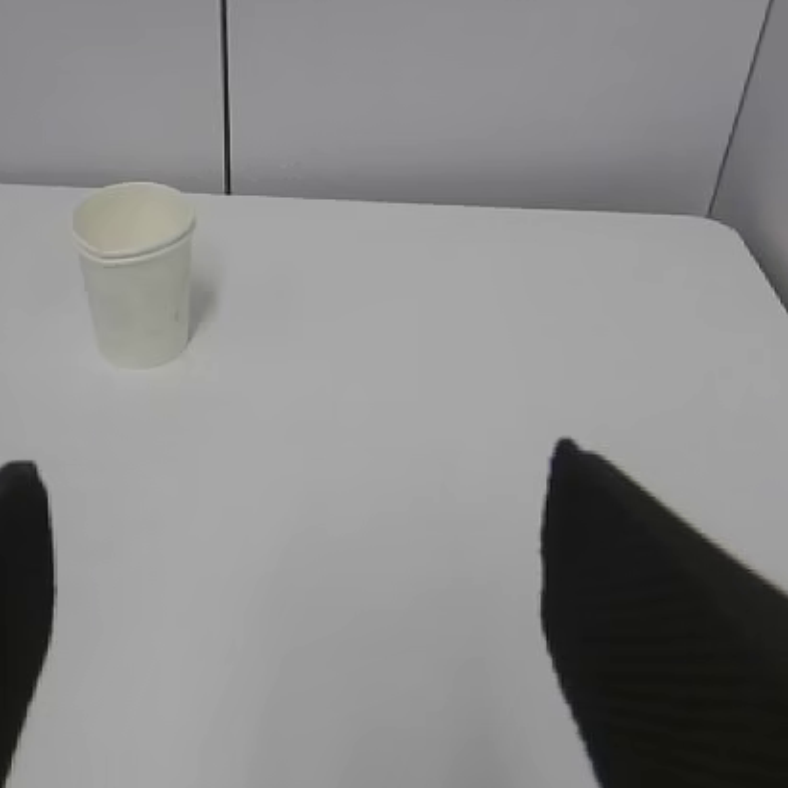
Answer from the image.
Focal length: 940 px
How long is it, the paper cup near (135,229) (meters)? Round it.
0.11 m
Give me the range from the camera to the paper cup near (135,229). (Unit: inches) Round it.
22 in
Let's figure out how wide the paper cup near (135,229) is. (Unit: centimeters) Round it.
6 cm
